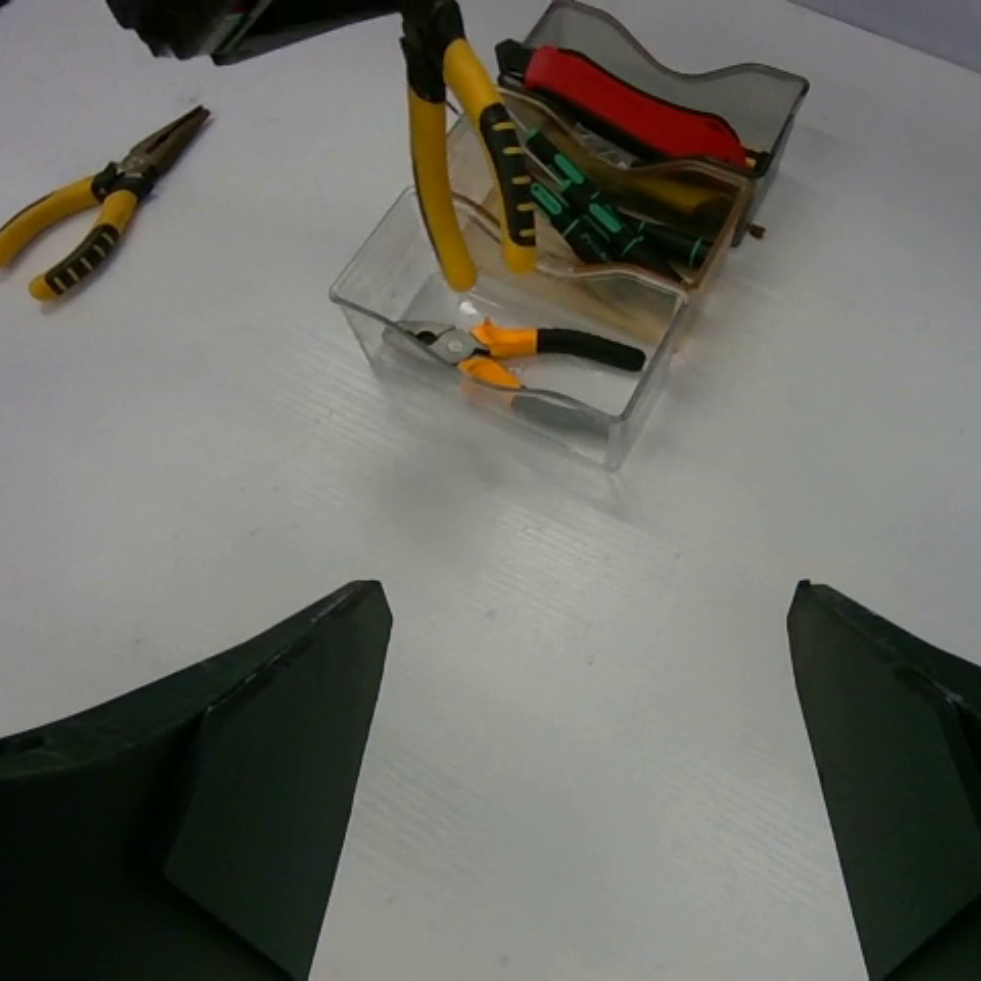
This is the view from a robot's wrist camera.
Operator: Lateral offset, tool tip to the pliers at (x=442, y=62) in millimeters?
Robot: For the pliers at (x=442, y=62): 53 mm to the left.
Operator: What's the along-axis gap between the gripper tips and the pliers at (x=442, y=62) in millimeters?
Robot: Around 227 mm to go.
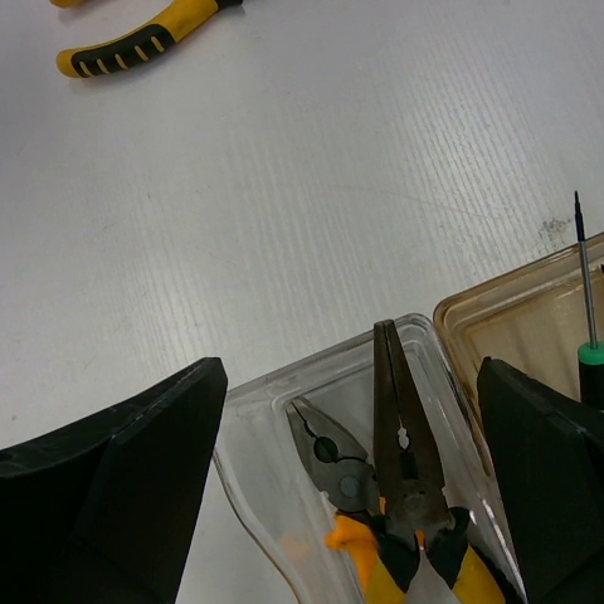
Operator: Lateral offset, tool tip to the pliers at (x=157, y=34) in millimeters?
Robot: For the pliers at (x=157, y=34): 92 mm to the left.
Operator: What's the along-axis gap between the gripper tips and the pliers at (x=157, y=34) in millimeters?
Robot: Around 167 mm to go.
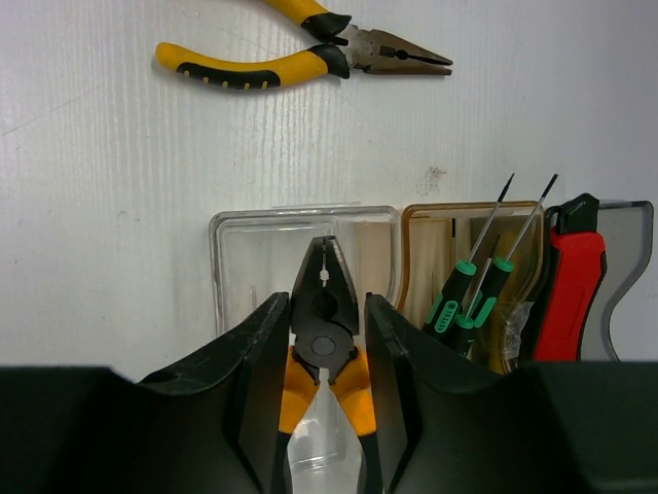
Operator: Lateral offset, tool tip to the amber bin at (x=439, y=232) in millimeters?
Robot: For the amber bin at (x=439, y=232): 71 mm to the right.
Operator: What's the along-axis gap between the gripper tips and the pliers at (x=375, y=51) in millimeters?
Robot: Around 145 mm to go.
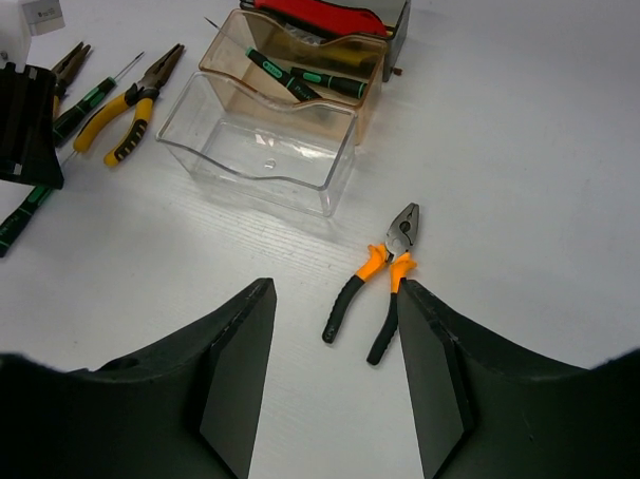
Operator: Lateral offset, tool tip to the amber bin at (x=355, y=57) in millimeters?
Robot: For the amber bin at (x=355, y=57): 19 mm to the right.
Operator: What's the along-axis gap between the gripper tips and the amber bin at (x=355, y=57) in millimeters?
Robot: Around 320 mm to go.
